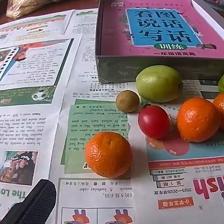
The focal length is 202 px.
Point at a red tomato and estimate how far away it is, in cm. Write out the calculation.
Location: (154, 122)
Opposite edges: (142, 109), (166, 134)
Span in pixels = sqrt((166 - 142)**2 + (134 - 109)**2) = 35 px
Actual span ~ 3.3 cm
Depth = focal length * actual span / span in pixels = 202 * 3.3 / 35 = 19.0 cm
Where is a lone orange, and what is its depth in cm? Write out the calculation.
Location: (108, 154)
Opposite edges: (84, 154), (132, 154)
Span in pixels = 132 - 84 = 48 px
Actual span ~ 3.9 cm
Depth = focal length * actual span / span in pixels = 202 * 3.9 / 48 = 16.4 cm
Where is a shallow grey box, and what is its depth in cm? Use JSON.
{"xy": [113, 70], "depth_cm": 22.9}
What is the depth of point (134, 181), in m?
0.170
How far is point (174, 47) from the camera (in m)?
0.290
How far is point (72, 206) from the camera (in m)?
0.152
